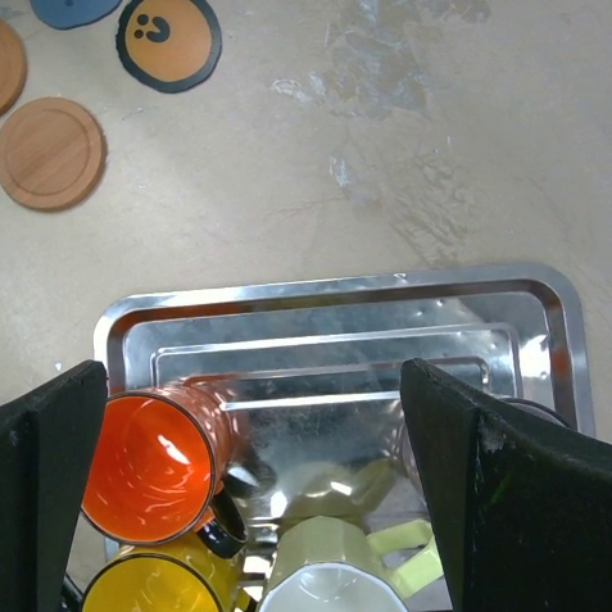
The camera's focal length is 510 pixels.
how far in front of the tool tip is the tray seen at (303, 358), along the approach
127 mm
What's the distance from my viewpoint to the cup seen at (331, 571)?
255 mm
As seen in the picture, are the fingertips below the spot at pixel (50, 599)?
no
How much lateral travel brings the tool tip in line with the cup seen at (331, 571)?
right: 39 mm
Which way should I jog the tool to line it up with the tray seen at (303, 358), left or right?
right
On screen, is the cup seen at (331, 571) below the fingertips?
yes
